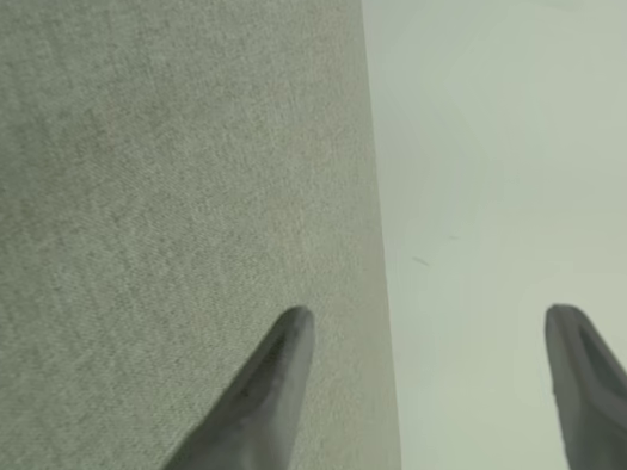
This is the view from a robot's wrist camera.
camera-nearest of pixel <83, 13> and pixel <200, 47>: Pixel <83, 13>.
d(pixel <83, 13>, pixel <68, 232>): 6 cm.
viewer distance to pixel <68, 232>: 17 cm.
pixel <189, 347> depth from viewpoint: 22 cm.
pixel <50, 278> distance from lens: 16 cm.
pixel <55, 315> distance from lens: 16 cm.
